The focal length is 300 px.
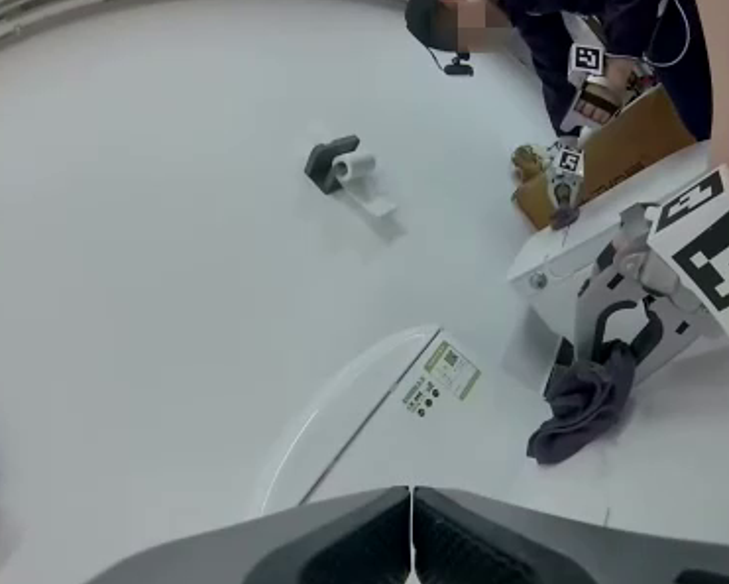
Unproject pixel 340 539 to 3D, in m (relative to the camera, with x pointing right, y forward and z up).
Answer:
(-0.008, 0.061, -0.063)

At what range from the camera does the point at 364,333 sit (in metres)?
0.715

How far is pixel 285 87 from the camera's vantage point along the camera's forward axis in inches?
39.10

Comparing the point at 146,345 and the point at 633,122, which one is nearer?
the point at 146,345

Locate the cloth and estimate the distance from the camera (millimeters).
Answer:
(588, 408), 197 millimeters

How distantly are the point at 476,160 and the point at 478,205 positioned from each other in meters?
0.300

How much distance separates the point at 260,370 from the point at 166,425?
211 millimetres

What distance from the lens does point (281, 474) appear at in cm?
25.2

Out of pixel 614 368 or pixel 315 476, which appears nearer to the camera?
pixel 614 368

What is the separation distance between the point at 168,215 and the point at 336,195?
44.3 cm

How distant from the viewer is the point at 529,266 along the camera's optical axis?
0.744 meters

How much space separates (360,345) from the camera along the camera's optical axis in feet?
2.286

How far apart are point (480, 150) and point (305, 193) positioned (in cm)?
96.2

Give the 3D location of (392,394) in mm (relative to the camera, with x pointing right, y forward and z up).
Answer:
(31, 335, -121)

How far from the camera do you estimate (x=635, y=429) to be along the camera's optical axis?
0.604 feet

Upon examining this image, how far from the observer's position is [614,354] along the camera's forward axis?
0.646ft

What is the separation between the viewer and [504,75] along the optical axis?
1.898 metres
